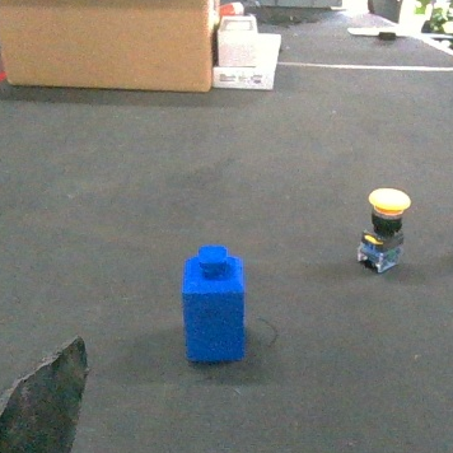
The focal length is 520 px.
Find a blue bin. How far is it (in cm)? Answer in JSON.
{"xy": [213, 289], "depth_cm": 38.1}
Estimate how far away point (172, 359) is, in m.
0.421
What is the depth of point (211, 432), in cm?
36.1
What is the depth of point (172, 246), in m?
0.573
